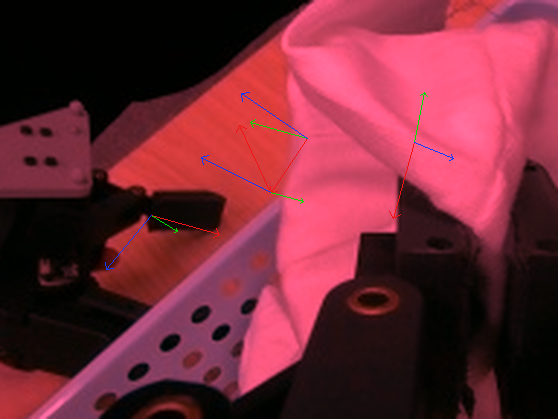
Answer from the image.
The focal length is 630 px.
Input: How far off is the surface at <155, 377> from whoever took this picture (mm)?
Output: ~261 mm
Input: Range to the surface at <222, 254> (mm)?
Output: ~253 mm
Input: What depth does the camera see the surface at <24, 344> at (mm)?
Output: ~275 mm
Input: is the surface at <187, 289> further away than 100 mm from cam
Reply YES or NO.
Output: YES
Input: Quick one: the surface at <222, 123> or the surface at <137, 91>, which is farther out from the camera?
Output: the surface at <137, 91>
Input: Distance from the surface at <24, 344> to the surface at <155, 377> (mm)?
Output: ~54 mm
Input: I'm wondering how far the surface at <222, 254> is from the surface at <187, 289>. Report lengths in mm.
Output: ~18 mm
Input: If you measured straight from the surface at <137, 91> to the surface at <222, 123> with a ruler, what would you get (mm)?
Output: ~946 mm
